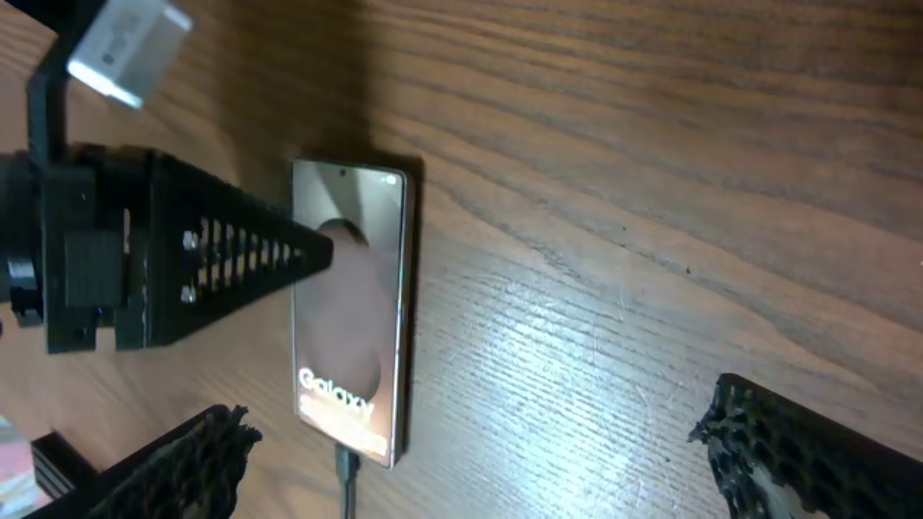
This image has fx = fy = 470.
in-plane offset from the tool axis to the phone at (351, 199) = Left 5.3 centimeters; up 0.2 centimeters
the phone at (351, 199) distance from lens = 22.8 centimeters
